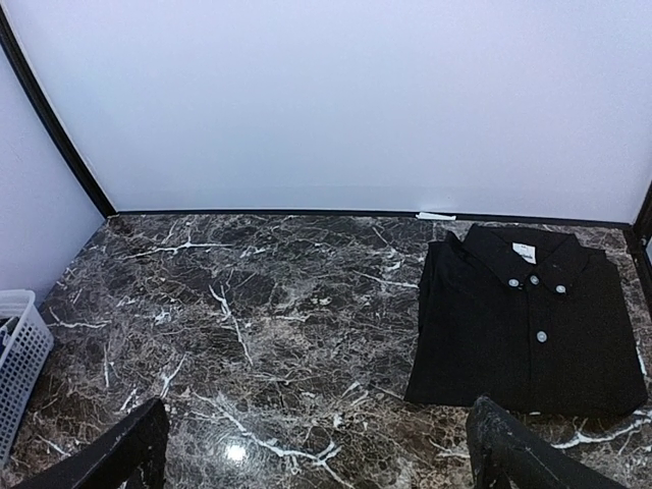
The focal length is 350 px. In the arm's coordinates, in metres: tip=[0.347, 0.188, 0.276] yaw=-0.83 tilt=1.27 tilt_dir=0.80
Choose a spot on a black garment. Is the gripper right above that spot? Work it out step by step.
Black garment: at (535, 336)
Going straight down, the gripper lands: below the image
Error right in the image ≈ 0.183 m
Error up in the image ≈ 0.126 m
Image right, in the arm's axes = (cos(yaw), sin(yaw)) = (cos(-0.83), sin(-0.83)) = (0.675, -0.738)
Image up, in the arm's axes = (-sin(yaw), cos(yaw)) = (0.738, 0.675)
Move = error right × image right + error up × image up = 0.183 × (0.675, -0.738) + 0.126 × (0.738, 0.675) = (0.217, -0.050) m
Goal = tip + move = (0.347, 0.188) + (0.217, -0.050) = (0.564, 0.138) m
Length of the move = √(0.217² + (-0.050)²) = 0.223 m
Lined up (within 0.02 m)? 0.223 ≥ 0.02, so no
